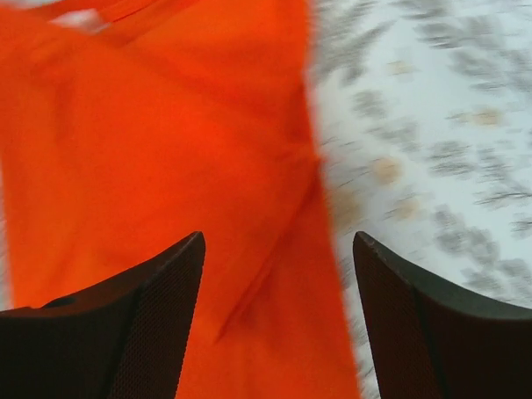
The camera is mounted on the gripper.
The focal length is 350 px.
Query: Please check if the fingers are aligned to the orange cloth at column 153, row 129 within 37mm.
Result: No.
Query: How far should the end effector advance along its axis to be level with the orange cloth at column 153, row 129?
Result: Roughly 10.1cm.
